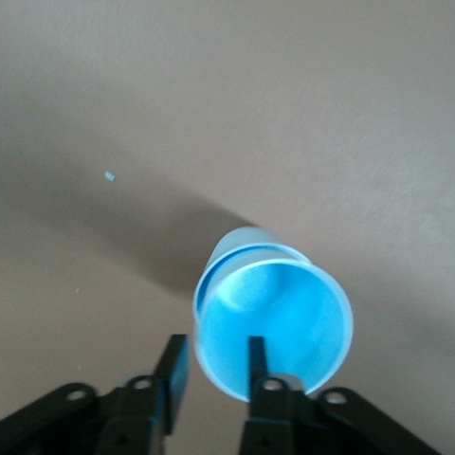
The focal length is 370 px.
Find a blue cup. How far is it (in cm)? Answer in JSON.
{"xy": [273, 328], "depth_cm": 25.8}
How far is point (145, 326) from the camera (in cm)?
29.8
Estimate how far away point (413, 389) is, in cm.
32.6
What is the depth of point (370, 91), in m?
0.261
